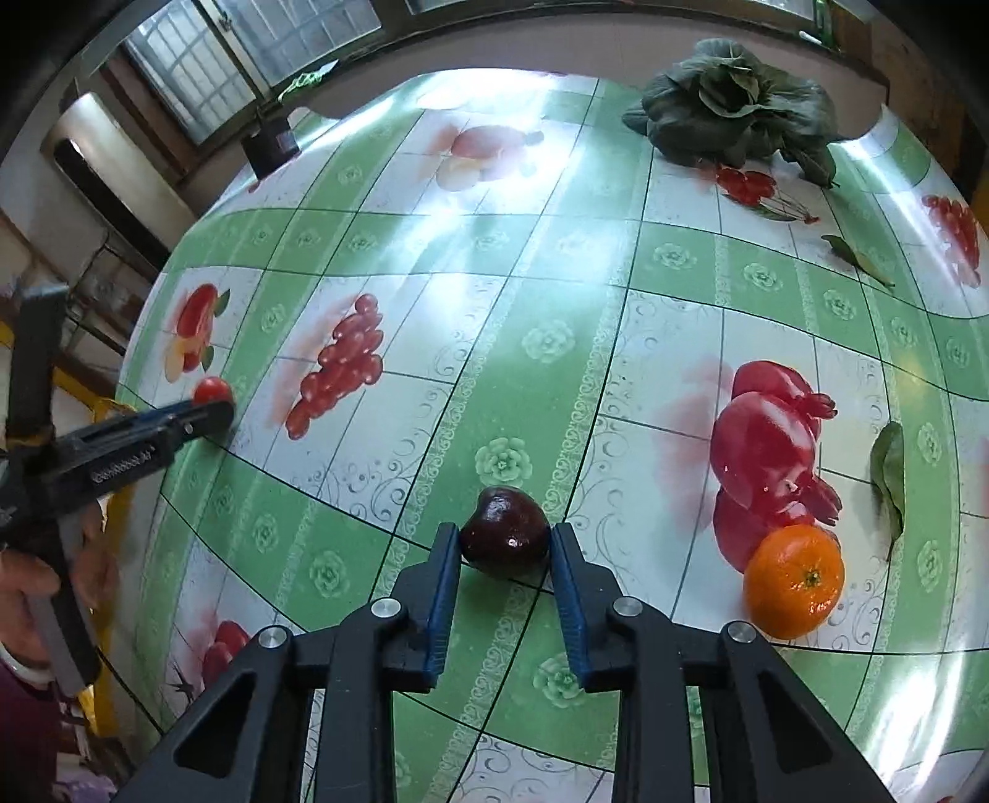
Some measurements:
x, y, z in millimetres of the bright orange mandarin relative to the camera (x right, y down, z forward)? [85, 41, 78]
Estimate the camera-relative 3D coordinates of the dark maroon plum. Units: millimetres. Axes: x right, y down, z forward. [3, 28, 112]
